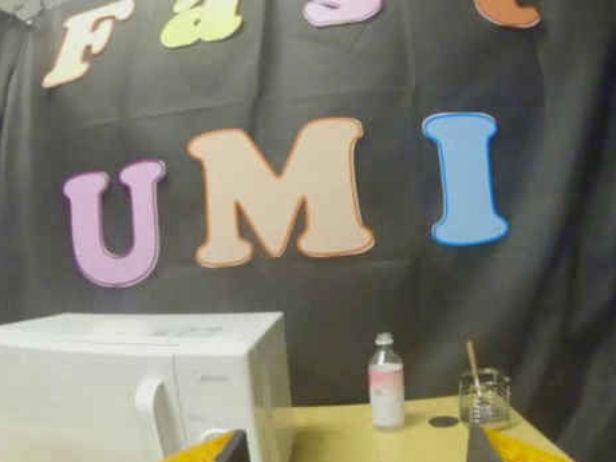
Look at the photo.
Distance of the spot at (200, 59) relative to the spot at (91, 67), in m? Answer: 0.347 m.
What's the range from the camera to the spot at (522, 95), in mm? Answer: 820 mm.
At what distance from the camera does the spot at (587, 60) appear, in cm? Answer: 76.5 cm.
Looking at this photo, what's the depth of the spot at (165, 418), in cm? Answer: 38.4 cm.
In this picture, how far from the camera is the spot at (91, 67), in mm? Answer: 999 mm.
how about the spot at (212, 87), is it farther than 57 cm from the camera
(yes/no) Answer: Yes.
